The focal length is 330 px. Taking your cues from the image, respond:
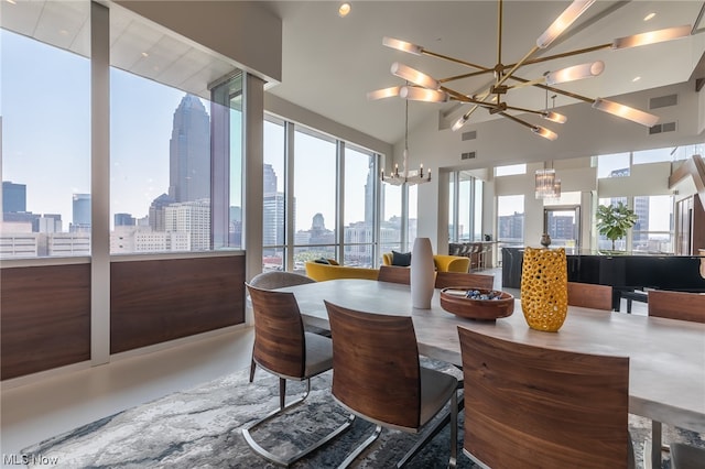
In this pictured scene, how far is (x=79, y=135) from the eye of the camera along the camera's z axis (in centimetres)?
285

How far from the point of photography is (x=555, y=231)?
1162 centimetres

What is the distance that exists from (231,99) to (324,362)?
3.54 meters

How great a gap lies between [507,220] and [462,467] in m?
11.7

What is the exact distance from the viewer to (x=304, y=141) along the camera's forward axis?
623 centimetres

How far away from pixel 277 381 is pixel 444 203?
245 inches

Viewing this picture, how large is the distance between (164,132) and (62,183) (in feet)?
3.54

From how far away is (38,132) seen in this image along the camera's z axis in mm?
2697

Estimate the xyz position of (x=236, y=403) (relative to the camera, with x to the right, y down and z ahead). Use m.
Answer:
(-0.82, 1.19, 2.31)

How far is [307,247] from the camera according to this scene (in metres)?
6.29

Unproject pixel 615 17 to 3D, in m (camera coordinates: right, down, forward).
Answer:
(4.04, -3.35, 5.04)

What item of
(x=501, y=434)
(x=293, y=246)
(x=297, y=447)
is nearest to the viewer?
(x=501, y=434)

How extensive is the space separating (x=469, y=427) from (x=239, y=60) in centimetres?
408

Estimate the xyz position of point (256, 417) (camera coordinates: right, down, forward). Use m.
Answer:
(-0.63, 1.20, 2.14)

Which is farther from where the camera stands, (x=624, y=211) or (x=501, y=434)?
(x=624, y=211)

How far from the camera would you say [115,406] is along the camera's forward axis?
2254mm

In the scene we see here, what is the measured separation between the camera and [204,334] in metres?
3.69

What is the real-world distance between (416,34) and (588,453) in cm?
544

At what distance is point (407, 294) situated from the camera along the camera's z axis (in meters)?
2.33

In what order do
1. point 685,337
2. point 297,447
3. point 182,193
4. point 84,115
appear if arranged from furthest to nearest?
point 182,193
point 84,115
point 297,447
point 685,337

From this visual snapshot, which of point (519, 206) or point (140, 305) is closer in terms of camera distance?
point (140, 305)

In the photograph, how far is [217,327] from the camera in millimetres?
3850

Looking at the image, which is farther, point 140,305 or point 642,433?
point 140,305
